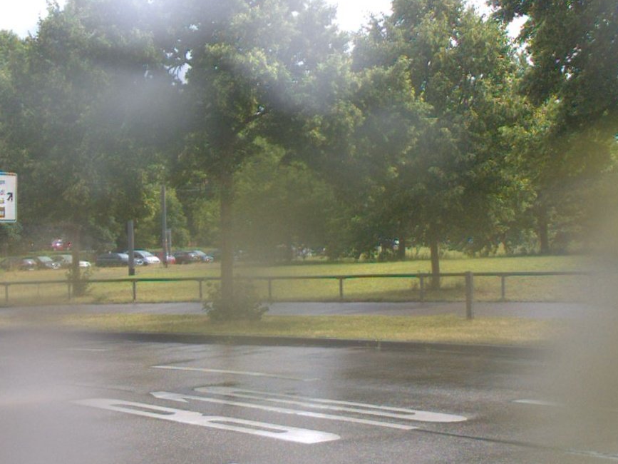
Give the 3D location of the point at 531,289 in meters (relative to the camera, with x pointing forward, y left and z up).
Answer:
(29.98, -5.71, -1.42)

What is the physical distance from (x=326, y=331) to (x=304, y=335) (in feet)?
3.36

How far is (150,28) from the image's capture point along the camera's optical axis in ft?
74.8

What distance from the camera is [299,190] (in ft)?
227

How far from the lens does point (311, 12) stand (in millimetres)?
24535

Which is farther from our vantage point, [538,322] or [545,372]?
[538,322]

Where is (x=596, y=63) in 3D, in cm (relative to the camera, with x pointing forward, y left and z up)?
(1784, -436, 245)

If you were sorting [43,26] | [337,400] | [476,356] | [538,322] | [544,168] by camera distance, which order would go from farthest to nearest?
[43,26] → [538,322] → [544,168] → [476,356] → [337,400]

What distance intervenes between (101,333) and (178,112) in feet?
15.5

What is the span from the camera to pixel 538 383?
13158 millimetres

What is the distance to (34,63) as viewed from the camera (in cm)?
3571

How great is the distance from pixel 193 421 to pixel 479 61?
20002 mm

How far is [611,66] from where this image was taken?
58.8 ft

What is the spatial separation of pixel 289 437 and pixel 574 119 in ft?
38.1

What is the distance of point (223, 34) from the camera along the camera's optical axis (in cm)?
2343

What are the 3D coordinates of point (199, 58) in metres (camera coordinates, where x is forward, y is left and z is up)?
(23.93, 2.27, 3.43)

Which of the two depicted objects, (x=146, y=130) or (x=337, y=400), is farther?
(x=146, y=130)

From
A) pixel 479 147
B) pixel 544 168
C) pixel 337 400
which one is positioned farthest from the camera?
pixel 479 147

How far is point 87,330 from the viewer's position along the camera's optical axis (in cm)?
2365

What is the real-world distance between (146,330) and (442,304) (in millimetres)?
8102

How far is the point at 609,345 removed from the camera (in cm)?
1670

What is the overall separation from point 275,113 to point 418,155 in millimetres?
6825

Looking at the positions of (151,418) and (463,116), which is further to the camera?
(463,116)
